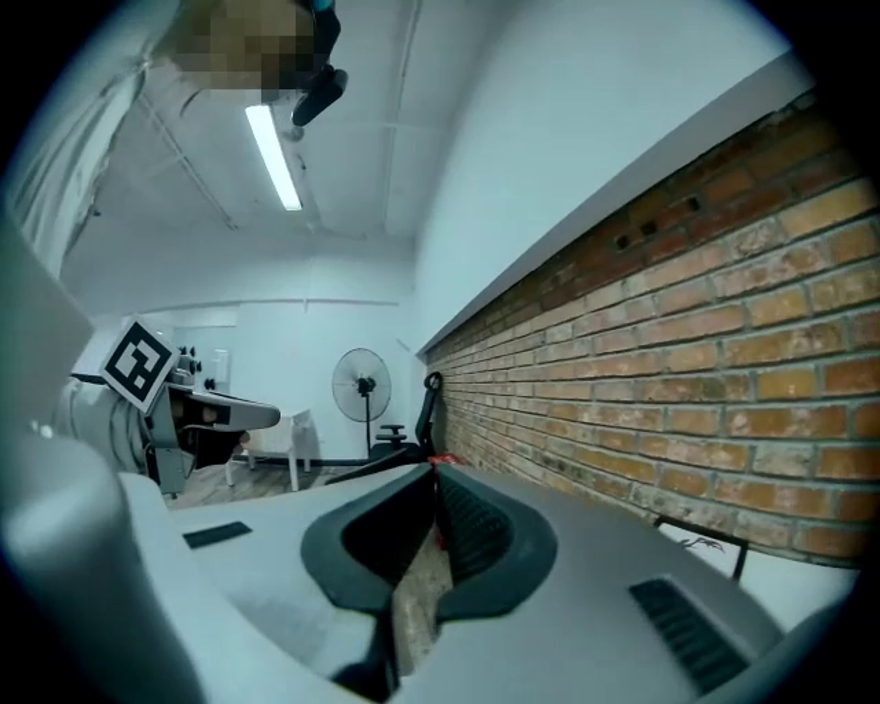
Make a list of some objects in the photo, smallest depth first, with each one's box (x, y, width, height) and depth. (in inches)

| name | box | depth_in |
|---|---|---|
| black office chair | [368, 373, 75, 93] | 60.1 |
| white table | [226, 408, 88, 84] | 61.1 |
| black pedestal fan | [333, 348, 57, 108] | 81.5 |

